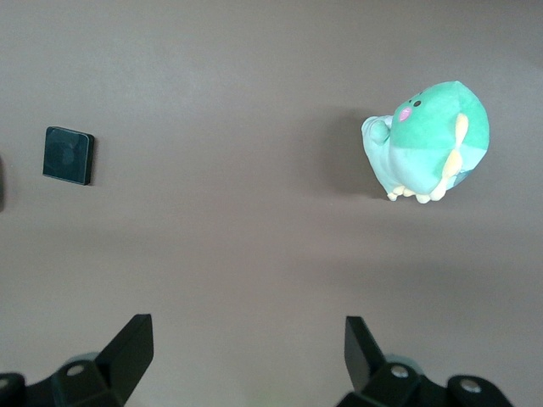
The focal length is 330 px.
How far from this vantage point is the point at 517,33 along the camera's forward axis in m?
0.482

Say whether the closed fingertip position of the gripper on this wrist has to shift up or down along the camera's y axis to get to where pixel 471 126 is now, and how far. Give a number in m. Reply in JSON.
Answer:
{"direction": "up", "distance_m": 0.141}

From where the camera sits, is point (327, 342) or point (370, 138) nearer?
point (370, 138)

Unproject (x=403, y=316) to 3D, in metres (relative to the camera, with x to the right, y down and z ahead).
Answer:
(0.227, 0.196, 0.571)

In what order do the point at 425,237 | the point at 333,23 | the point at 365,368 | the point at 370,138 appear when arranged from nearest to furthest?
the point at 365,368 < the point at 370,138 < the point at 333,23 < the point at 425,237

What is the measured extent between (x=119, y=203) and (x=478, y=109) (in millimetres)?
536

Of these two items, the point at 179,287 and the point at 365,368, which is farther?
the point at 179,287

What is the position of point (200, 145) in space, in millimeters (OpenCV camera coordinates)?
(-119, -97, 535)

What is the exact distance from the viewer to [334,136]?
0.523m

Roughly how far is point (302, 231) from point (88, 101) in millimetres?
410

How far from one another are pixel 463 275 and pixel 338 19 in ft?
1.516

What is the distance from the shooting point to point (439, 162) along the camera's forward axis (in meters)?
0.349

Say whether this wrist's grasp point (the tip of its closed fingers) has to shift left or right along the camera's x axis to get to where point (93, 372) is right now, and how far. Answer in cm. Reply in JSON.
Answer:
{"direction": "left", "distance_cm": 5.1}

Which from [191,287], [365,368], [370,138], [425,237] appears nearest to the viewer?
[365,368]

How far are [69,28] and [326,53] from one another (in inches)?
15.88

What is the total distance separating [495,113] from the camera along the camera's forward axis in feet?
1.653

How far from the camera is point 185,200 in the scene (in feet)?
1.814

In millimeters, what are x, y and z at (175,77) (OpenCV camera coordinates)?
(-156, -202, 517)

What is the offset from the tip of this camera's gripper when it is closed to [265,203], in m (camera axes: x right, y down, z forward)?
(-0.002, -0.063, 0.383)

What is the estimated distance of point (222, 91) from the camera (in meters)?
0.518

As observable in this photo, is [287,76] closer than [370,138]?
No

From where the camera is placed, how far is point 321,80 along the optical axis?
508 mm

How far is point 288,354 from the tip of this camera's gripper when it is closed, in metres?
0.484

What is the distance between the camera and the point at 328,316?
579 mm

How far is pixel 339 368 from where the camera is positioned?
1.960 ft

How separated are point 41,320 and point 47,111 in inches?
15.13

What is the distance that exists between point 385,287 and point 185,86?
18.58 inches
